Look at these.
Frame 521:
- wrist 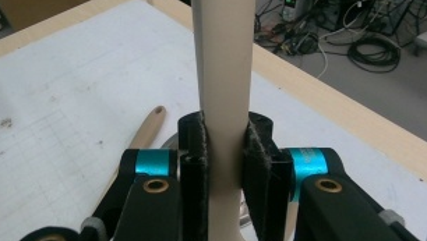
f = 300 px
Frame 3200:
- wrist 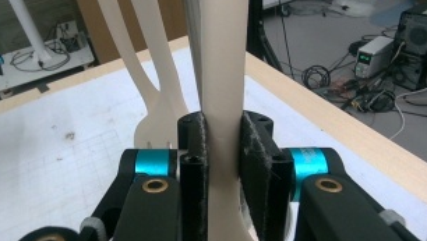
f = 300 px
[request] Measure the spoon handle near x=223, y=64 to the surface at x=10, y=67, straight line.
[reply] Around 100.1 inches.
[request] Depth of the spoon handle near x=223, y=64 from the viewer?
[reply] It's roughly 3.7 inches from the lens.
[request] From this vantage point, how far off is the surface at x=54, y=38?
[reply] 91.9 inches or so.
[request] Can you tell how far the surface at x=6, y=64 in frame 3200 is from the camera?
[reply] Looks like 85.7 inches.
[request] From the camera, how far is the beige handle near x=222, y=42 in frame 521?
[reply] Looks like 3.3 inches.
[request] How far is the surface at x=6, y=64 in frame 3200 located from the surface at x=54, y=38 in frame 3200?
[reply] I get 16.3 inches.
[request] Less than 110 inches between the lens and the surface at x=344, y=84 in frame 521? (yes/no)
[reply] yes
